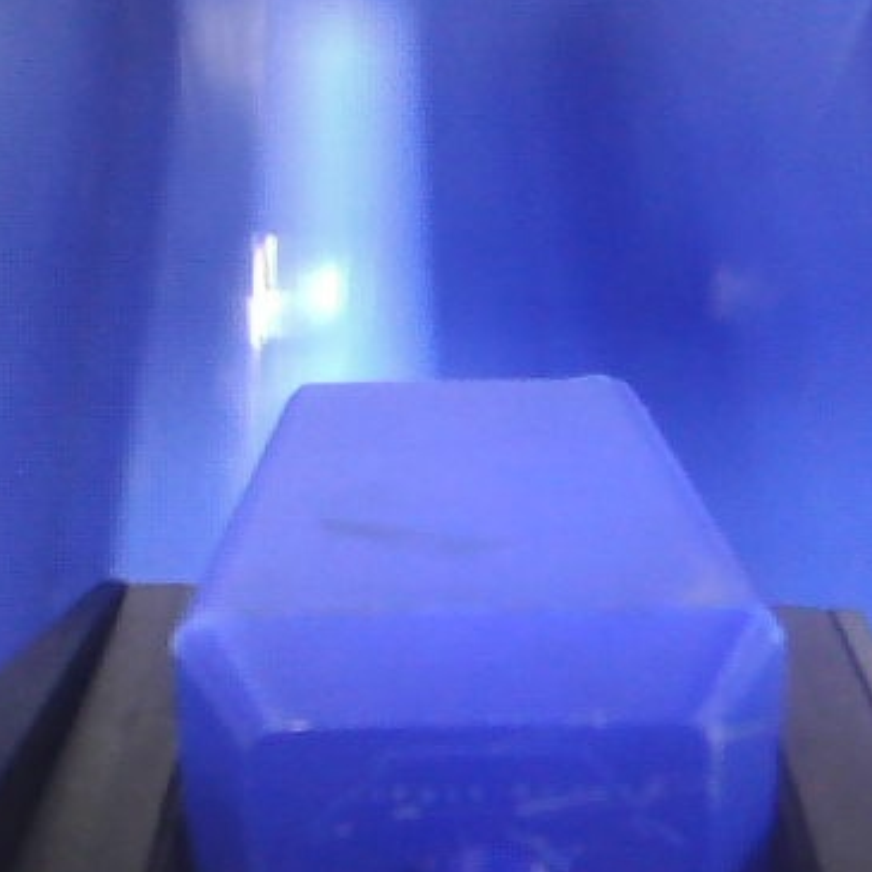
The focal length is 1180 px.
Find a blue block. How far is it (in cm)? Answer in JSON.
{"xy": [481, 646], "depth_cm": 8.0}
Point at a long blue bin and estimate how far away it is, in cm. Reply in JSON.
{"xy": [868, 180], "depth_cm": 41.9}
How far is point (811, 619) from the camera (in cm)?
10.7
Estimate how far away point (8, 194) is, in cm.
33.1
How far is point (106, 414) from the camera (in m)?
0.362
